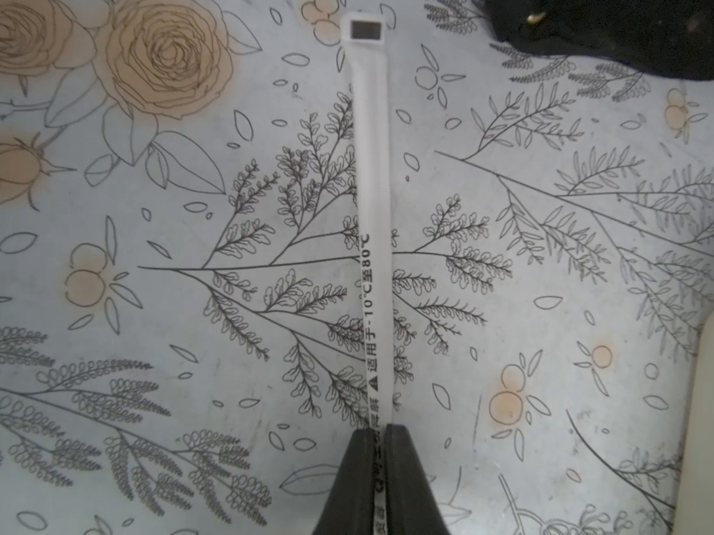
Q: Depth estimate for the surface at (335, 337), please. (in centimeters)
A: 9.6 cm
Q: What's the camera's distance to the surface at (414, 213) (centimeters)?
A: 10.1 cm
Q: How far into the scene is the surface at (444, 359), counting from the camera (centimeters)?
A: 9.9 cm
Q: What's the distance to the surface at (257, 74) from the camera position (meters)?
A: 0.098 m
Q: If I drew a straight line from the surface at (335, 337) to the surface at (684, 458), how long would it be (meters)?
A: 0.138 m
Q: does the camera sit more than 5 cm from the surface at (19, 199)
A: Yes
